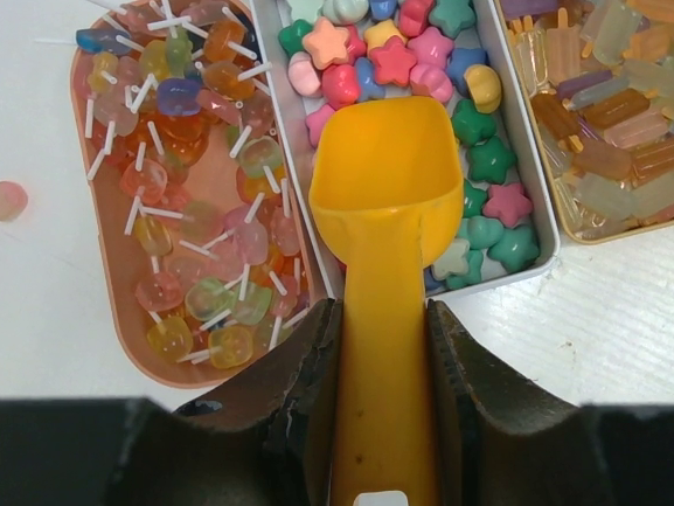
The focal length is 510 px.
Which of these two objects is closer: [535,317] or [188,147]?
[535,317]

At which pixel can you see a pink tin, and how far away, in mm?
(84, 153), 259 mm

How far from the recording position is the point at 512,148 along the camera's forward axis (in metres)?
0.244

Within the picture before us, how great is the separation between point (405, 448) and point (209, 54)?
19.9cm

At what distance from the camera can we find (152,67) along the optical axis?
245mm

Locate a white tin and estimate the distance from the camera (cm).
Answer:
(528, 140), 20.7 cm

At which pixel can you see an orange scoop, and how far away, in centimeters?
(389, 187), 18.9 centimeters

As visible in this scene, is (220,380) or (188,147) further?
(188,147)

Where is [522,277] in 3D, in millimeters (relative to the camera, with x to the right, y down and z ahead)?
(85, 11, 224)

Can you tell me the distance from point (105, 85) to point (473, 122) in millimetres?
176

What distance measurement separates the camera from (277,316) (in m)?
0.255

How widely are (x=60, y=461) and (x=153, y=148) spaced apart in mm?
258

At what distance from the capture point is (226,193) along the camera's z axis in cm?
28.3

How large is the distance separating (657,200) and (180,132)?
0.239 m

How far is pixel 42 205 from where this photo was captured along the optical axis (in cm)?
31.7

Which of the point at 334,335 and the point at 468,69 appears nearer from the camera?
the point at 334,335

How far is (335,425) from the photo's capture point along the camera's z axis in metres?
0.120

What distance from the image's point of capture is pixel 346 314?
13.6cm

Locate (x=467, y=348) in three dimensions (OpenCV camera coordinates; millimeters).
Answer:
(27, 19, 101)

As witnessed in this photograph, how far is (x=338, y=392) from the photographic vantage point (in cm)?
12.3
